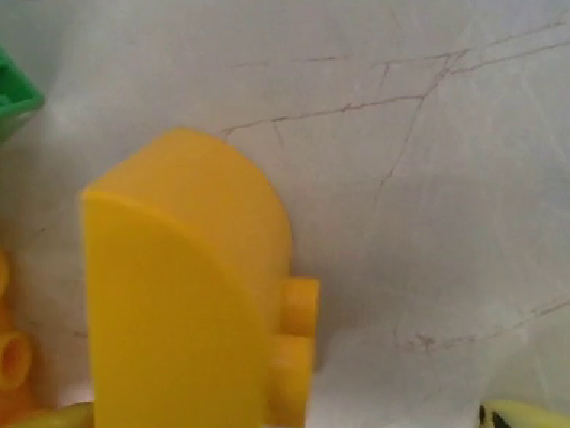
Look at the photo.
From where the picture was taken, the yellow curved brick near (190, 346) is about 62mm away.
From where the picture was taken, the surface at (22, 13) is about 81mm away.
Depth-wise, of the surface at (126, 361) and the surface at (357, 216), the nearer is the surface at (126, 361).
